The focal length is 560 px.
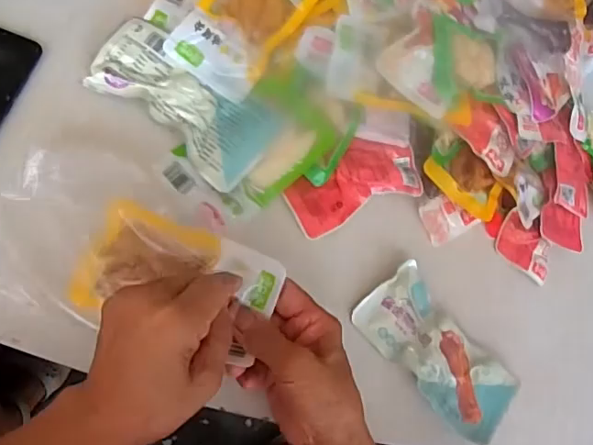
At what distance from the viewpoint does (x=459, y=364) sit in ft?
1.50

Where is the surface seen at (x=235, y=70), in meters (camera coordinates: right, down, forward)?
(-0.051, -0.127, 0.457)

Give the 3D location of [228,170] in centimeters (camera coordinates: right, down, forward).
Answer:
(-5.4, -4.1, 44.2)

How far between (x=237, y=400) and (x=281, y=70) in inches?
11.00

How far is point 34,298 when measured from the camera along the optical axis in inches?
13.79

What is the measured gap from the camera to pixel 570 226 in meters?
0.56

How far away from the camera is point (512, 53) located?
1.698 feet

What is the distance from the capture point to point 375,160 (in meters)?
0.49

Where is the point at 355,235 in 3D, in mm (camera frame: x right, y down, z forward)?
(51, 11, 482)

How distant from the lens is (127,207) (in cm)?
36.0

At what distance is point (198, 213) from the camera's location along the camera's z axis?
374 millimetres

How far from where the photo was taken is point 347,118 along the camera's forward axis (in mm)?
484

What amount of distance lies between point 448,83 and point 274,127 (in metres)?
0.17

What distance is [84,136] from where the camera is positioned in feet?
1.35
